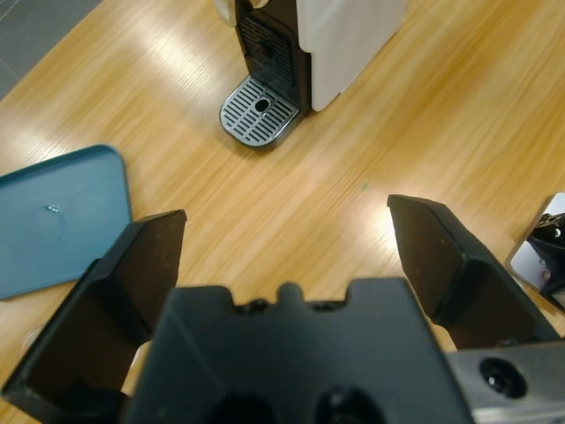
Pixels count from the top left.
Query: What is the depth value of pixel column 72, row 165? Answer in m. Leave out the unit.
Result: 0.351
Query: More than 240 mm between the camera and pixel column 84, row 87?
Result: yes
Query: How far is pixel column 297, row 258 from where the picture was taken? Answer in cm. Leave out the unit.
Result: 30.4
